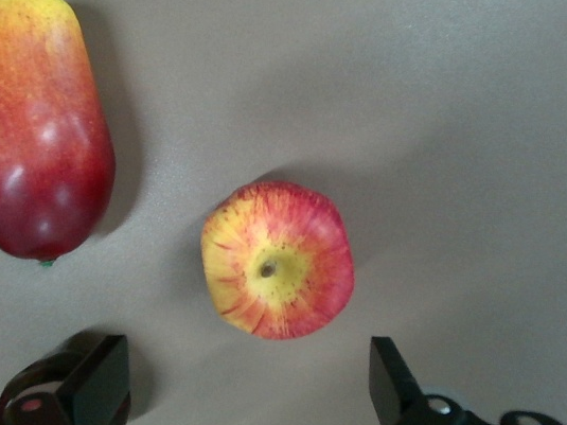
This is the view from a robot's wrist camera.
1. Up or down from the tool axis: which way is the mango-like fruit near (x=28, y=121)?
Up.
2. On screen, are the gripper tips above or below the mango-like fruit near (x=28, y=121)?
Below.
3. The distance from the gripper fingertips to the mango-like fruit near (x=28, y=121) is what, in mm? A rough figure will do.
132 mm.
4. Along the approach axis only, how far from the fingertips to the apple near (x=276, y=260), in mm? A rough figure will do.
7 mm.
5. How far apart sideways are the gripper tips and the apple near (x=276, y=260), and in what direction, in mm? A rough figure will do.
Right: 11 mm.
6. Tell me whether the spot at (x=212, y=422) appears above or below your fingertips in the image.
Below.
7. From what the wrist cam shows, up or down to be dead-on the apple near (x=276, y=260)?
Up.
